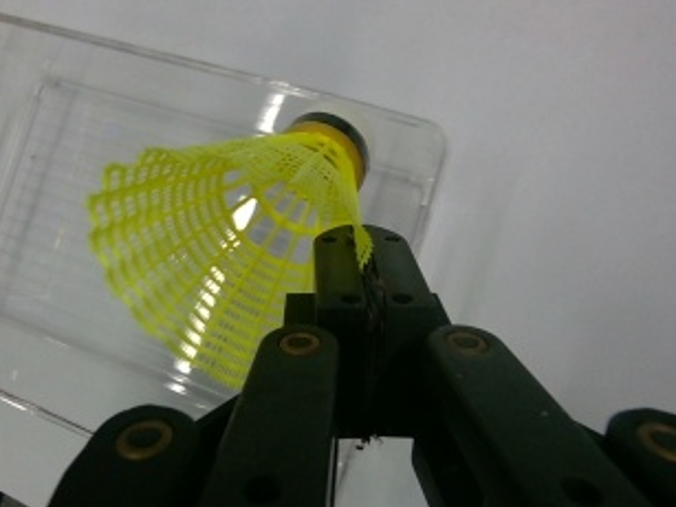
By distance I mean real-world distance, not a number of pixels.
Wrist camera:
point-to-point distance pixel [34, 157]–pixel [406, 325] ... 29.1 centimeters
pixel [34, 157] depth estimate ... 28.3 centimeters
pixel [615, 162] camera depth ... 24.3 centimeters
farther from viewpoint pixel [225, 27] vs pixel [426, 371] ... pixel [225, 27]
